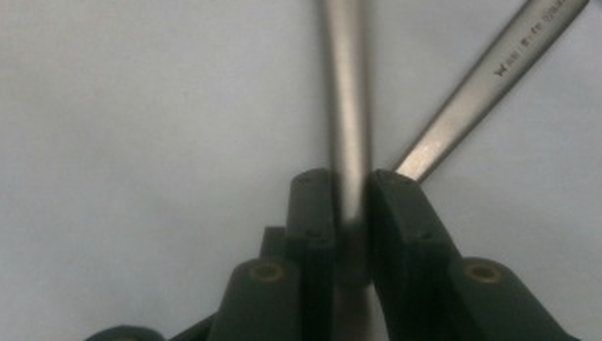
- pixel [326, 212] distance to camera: 3 inches.
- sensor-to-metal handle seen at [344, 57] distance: 4 inches.
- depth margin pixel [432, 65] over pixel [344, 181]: 1 inch.
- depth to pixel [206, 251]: 5 inches.
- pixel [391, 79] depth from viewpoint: 5 inches.
